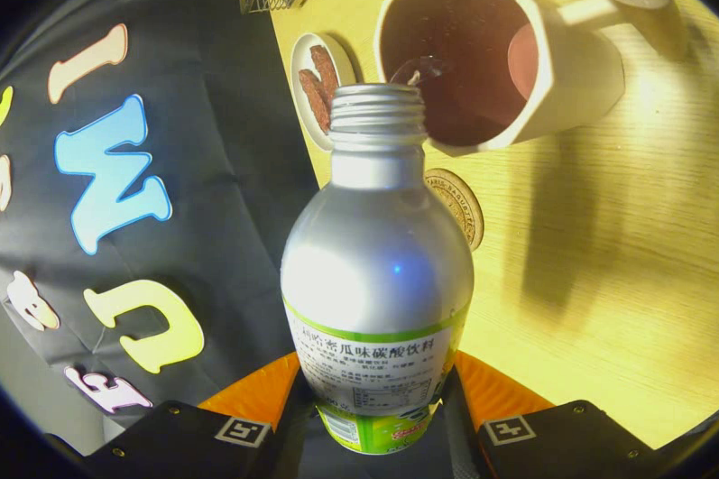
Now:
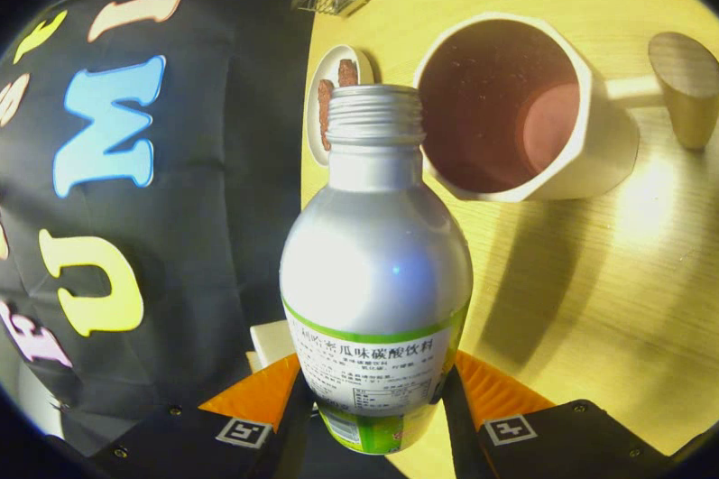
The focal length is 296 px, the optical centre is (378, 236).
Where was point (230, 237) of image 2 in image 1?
[265, 242]
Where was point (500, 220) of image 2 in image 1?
[511, 161]
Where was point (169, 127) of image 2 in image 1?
[170, 158]
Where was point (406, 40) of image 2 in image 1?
[364, 13]
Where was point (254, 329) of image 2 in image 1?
hidden
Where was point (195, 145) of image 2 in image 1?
[201, 166]
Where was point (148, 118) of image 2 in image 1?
[147, 156]
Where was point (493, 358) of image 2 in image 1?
[546, 301]
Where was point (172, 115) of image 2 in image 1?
[169, 146]
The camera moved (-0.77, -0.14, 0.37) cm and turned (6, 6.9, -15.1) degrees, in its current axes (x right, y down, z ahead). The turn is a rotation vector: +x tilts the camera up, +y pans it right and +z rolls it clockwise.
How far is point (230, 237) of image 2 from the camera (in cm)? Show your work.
Match in image 1: (265, 242)
Lens distortion: too large to triangulate
Estimated depth ~ 61.9 cm
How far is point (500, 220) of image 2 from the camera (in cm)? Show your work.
Match in image 1: (511, 161)
Lens distortion: too large to triangulate
Estimated depth ~ 23.2 cm
